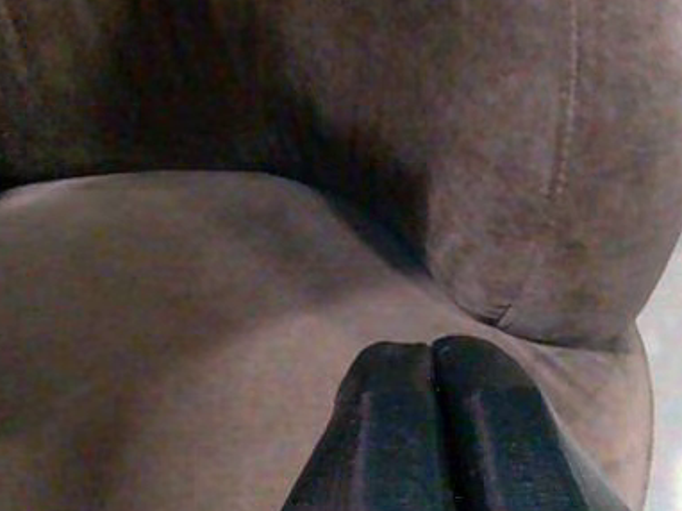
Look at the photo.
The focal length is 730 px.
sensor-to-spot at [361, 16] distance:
0.428 m
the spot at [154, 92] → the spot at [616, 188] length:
0.353 m
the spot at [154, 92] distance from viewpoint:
0.548 m
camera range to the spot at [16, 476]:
0.384 m
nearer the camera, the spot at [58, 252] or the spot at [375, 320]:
the spot at [375, 320]
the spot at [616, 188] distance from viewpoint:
0.335 m
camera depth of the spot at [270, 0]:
0.484 m
